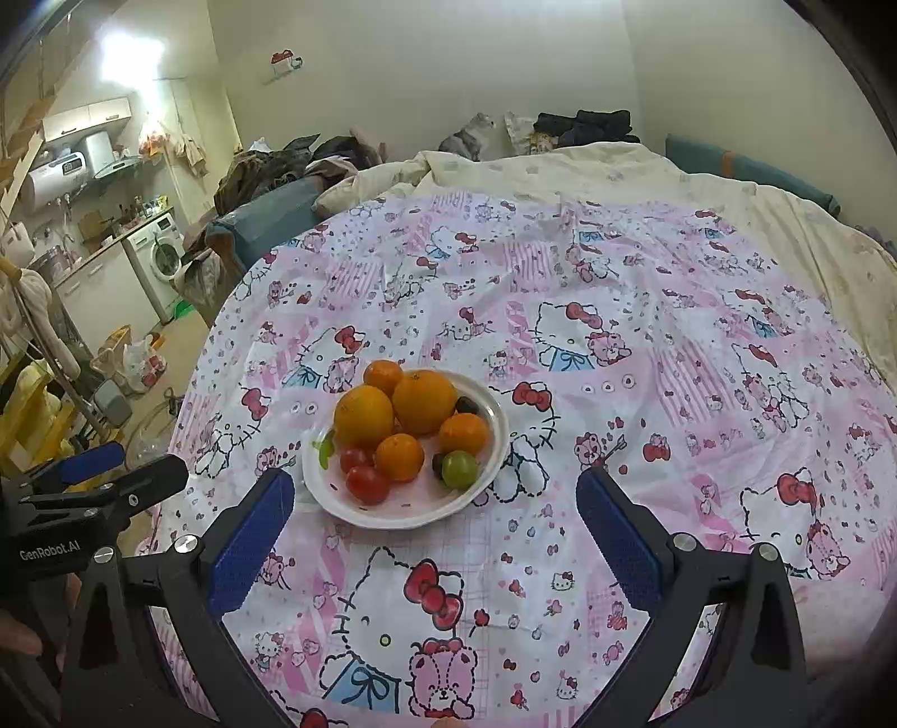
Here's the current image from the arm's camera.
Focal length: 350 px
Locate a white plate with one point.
(387, 516)

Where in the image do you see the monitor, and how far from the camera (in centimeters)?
I can't answer that: there isn't a monitor in the photo.

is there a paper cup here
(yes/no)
No.

